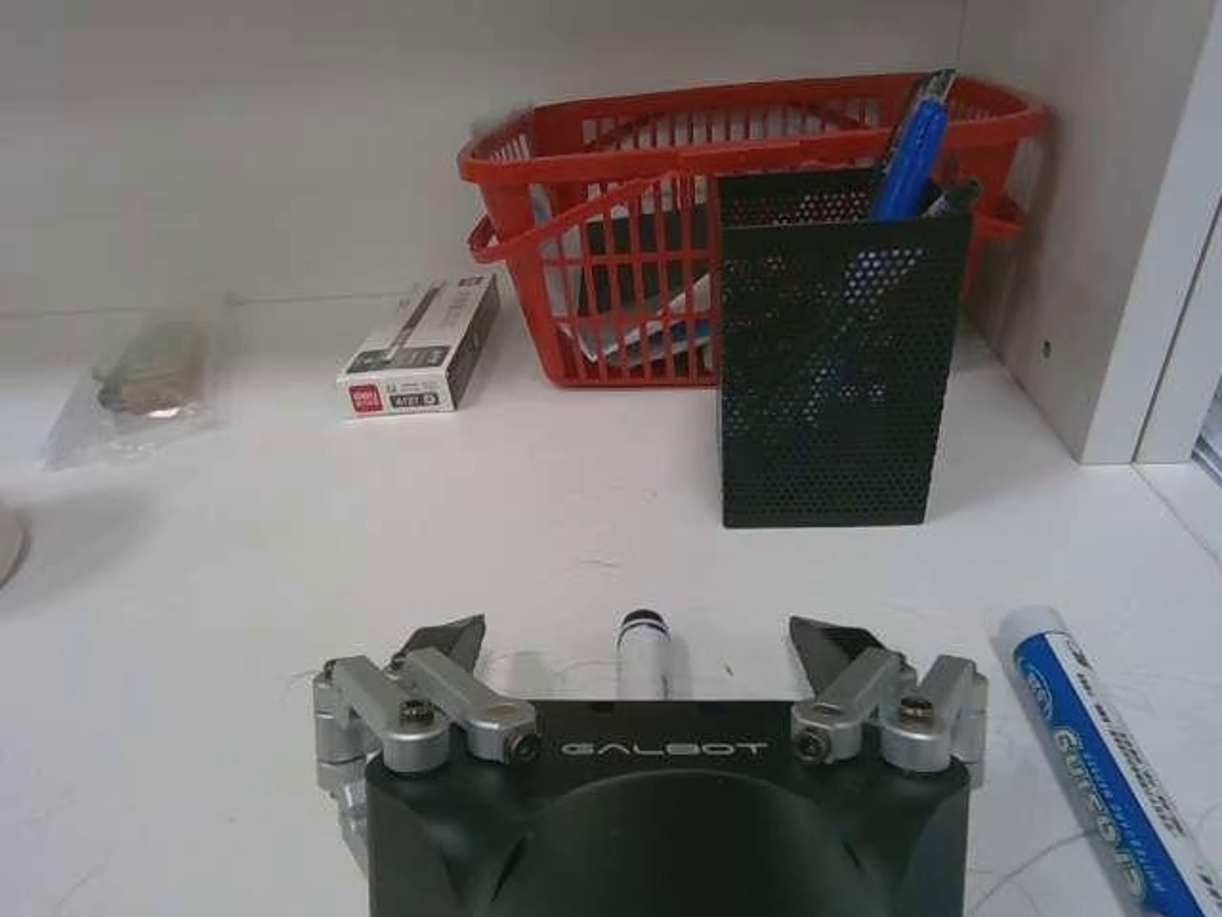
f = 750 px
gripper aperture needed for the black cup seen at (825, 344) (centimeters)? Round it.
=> 7
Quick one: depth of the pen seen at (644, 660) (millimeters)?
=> 213
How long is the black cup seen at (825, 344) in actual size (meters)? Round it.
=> 0.13
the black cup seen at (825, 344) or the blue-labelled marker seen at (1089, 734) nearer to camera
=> blue-labelled marker
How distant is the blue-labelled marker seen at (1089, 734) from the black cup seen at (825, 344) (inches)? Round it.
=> 5
